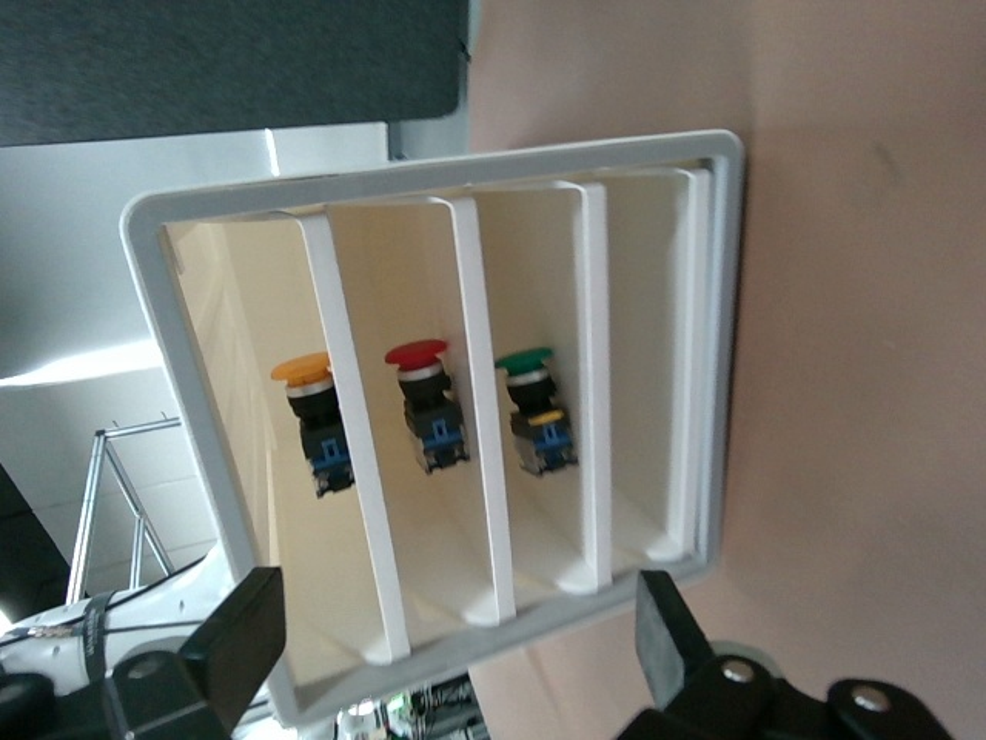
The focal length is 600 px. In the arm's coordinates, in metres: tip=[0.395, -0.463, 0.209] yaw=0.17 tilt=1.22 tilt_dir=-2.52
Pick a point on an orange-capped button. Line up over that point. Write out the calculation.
Orange-capped button: at (308, 413)
Going straight down, the gripper lands at: (973, 426)
Gap right in the image ~ -0.190 m
Gap up in the image ~ -0.044 m (measured in the arm's xy plane; from this camera angle, the point appears above the landing spot)
Image right, in the arm's axes = (cos(yaw), sin(yaw)) = (cos(0.17), sin(0.17)) = (0.986, 0.169)
Image up, in the arm's axes = (-sin(yaw), cos(yaw)) = (-0.169, 0.986)
Move = gap right * image right + gap up * image up = -0.190 * (0.986, 0.169) + (-0.044) * (-0.169, 0.986) = (-0.180, -0.075) m
New position = tip + move = (0.395, -0.463) + (-0.180, -0.075) = (0.215, -0.538) m
Length of the move = sqrt((-0.180)**2 + (-0.075)**2) = 0.195 m
Lined up before moving (within 0.02 m)? 0.195 >= 0.02, so no
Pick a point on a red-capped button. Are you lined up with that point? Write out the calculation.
Red-capped button: at (419, 404)
Going straight down, the gripper lands at: (973, 426)
Gap right in the image ~ -0.198 m
Gap up in the image ~ -0.058 m (measured in the arm's xy plane; from this camera angle, the point appears above the landing spot)
Image right, in the arm's axes = (cos(yaw), sin(yaw)) = (cos(0.17), sin(0.17)) = (0.986, 0.169)
Image up, in the arm's axes = (-sin(yaw), cos(yaw)) = (-0.169, 0.986)
Move = gap right * image right + gap up * image up = -0.198 * (0.986, 0.169) + (-0.058) * (-0.169, 0.986) = (-0.185, -0.091) m
New position = tip + move = (0.395, -0.463) + (-0.185, -0.091) = (0.210, -0.554) m
Length of the move = sqrt((-0.185)**2 + (-0.091)**2) = 0.206 m
Lined up (within 0.02 m)? 0.206 >= 0.02, so no
